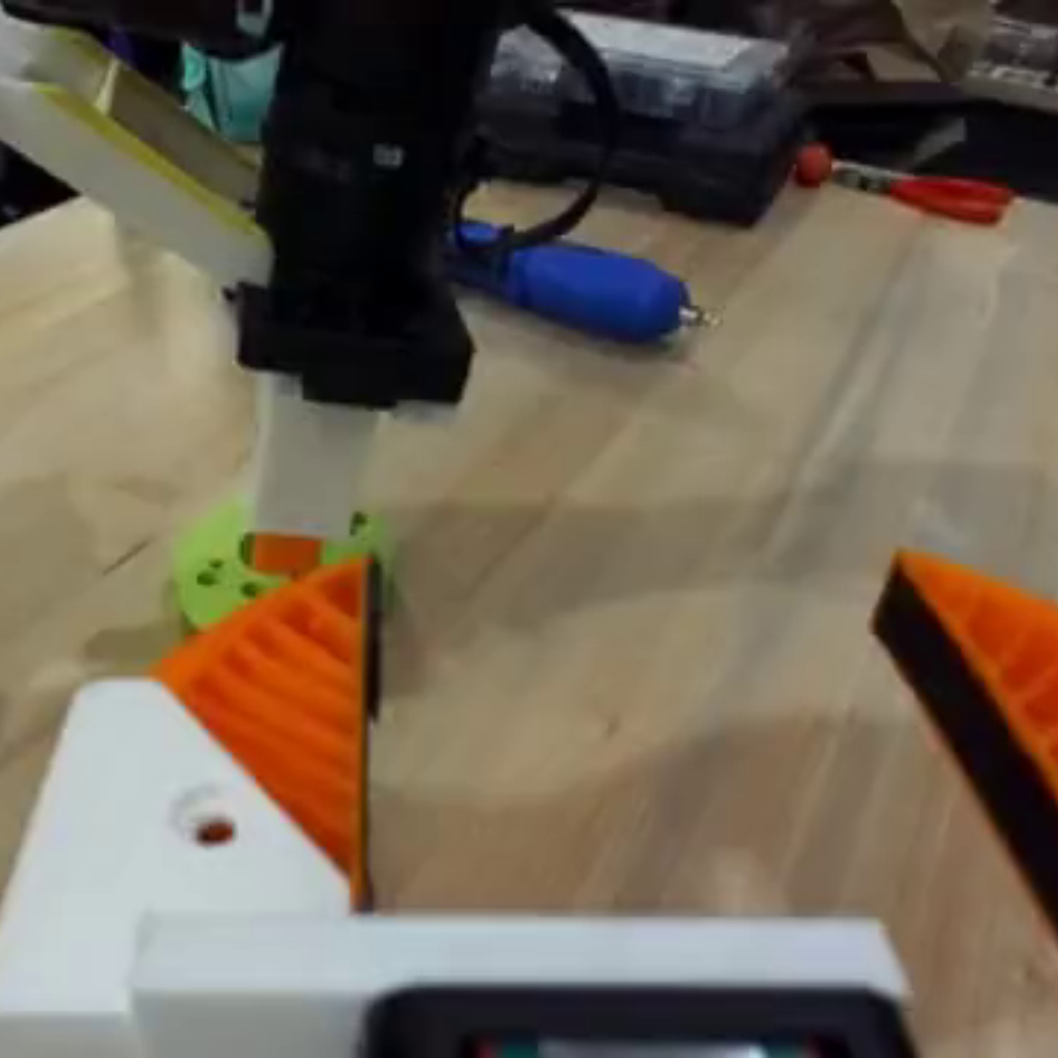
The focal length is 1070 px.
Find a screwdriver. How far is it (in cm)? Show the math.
Pixel: (603, 292)
Edges: (567, 323), (584, 249)
Apparent span = √((584 − 567)² + (323 − 249)²) = 76 px
True span ≈ 4.3 cm
Depth = focal length × true span / apparent span = 1070 × 4.3 / 76 = 60.5 cm
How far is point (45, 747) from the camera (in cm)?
36.9
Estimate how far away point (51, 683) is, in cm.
39.4
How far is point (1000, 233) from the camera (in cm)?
79.3
